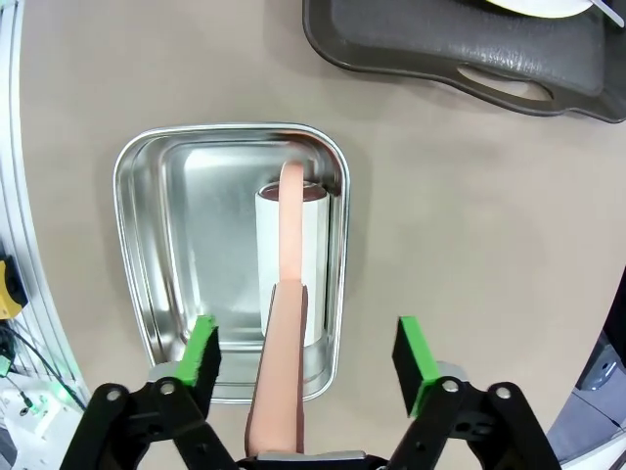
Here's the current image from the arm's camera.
**how far point [596, 230] from point [341, 442]
Use millimetres.**
Roughly 340 mm.

**For the log: distance between point [118, 369] and point [581, 100]? Use millimetres.**
Roughly 462 mm.

**Is point [155, 38] nearer to the camera than point [118, 369], or the other way round?**
Point [155, 38].

**Is the distance from the camera to point [206, 111] smaller than the distance from the camera to point [11, 274]? True or false?**
True.

**Distance to point [596, 230] exceeds distance to point [581, 100] by how much? Use millimetres.**
Roughly 63 mm.

**Along the viewing direction, how far away is point [341, 442]? Use millimetres.**
Roughly 338 mm.

**What is the distance between point [11, 274] and point [155, 38], measured point to point? Use millimetres.**
Roughly 419 mm.

